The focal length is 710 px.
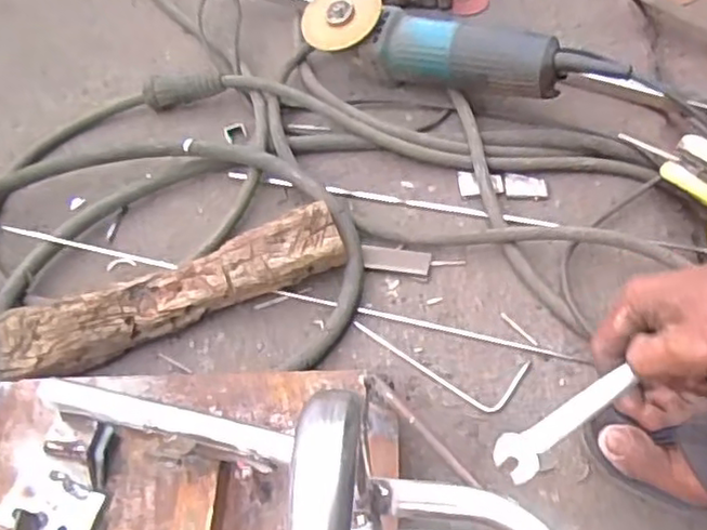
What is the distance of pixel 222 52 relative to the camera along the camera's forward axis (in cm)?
81.1

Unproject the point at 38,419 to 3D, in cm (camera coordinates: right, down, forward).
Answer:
(-23.2, 11.4, 53.2)

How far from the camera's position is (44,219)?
0.720 metres

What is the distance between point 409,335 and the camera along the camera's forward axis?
59.1 centimetres

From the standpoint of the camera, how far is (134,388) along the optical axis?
0.537 m

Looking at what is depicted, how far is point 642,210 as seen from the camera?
2.174 feet

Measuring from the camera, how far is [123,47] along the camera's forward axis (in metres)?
0.857

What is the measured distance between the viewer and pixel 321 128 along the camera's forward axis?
73.8cm

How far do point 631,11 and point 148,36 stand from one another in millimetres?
586

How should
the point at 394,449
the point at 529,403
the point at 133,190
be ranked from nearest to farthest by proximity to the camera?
the point at 394,449 → the point at 529,403 → the point at 133,190

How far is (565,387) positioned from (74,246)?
17.60 inches

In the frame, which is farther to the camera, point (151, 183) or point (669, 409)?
point (151, 183)

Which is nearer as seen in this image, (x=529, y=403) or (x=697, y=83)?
(x=529, y=403)

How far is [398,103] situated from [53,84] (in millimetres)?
397

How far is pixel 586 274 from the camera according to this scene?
0.629 metres

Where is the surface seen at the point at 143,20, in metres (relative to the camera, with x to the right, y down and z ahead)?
(-0.259, -0.302, 0.891)

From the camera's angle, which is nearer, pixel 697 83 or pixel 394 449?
pixel 394 449

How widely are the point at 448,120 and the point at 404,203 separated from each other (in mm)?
110

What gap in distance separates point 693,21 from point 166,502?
2.679 ft

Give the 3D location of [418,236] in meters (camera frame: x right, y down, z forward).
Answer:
(0.059, -0.026, 0.638)

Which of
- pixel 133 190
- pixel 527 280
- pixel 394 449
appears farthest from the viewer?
pixel 133 190

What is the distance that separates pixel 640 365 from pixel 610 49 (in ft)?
1.656

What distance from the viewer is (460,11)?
0.829 metres
